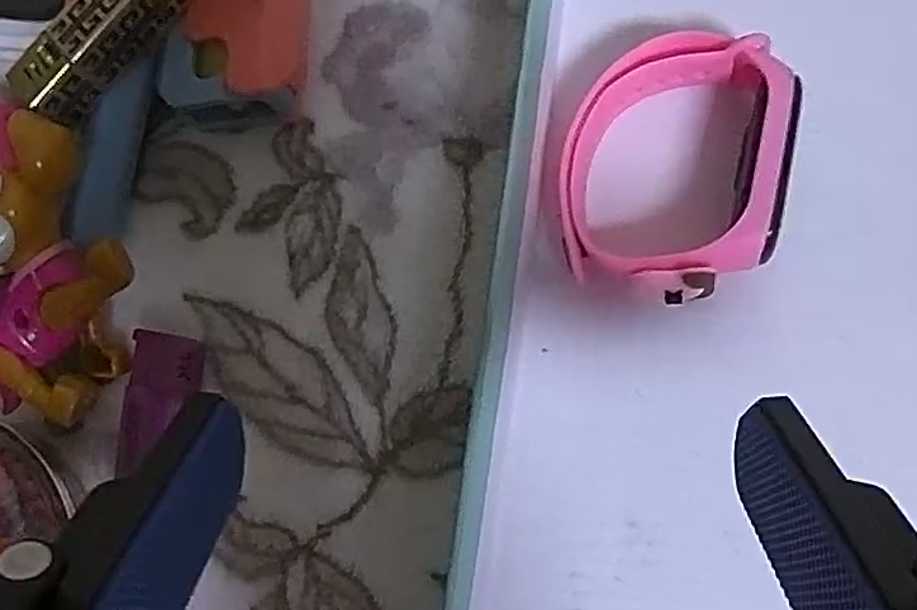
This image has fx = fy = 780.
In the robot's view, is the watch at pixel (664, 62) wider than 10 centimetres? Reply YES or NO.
NO
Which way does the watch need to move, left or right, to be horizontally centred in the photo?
Left
